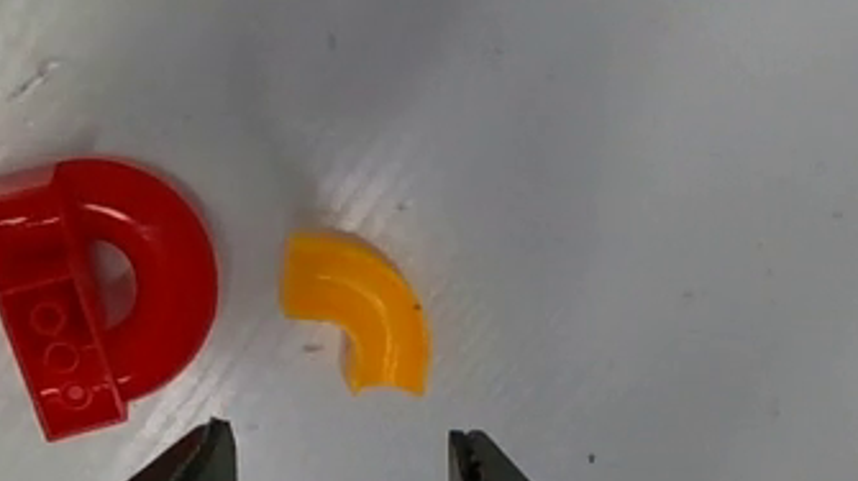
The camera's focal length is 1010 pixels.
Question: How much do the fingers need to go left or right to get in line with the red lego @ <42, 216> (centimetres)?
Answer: Left: 5.6 cm

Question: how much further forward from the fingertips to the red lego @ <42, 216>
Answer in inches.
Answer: 1.9 in

